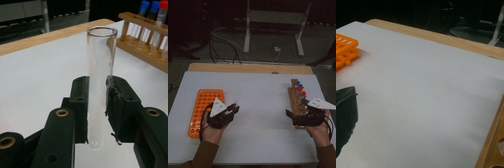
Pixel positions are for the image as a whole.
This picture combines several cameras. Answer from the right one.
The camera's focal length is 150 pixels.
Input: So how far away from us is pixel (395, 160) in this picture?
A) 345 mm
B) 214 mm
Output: B) 214 mm
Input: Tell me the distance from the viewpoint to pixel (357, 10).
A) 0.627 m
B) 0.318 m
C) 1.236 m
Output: C) 1.236 m
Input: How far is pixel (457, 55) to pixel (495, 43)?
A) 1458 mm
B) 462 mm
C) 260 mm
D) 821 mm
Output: A) 1458 mm
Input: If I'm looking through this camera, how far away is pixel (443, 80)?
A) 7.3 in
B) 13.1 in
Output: B) 13.1 in
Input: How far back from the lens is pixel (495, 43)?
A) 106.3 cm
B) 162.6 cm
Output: B) 162.6 cm
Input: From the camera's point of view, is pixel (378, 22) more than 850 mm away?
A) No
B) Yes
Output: A) No
